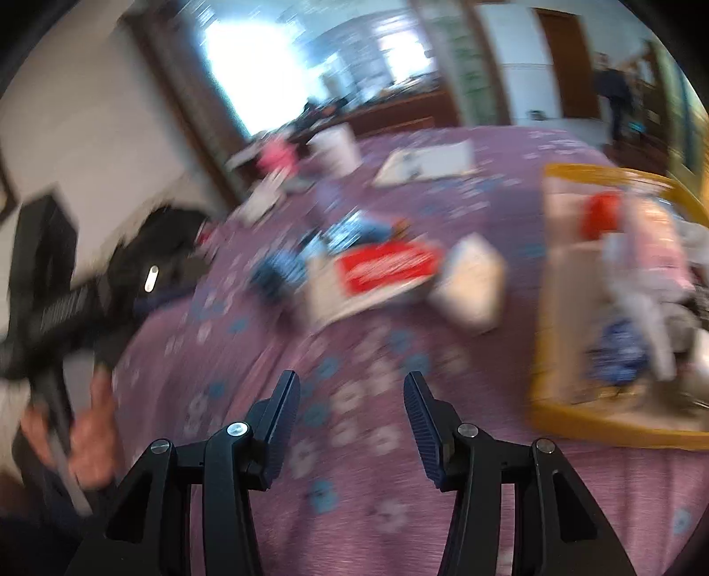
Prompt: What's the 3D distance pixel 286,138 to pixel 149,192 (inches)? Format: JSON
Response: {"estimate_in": 37.6}

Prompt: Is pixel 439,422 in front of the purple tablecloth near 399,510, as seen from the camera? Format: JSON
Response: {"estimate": true}

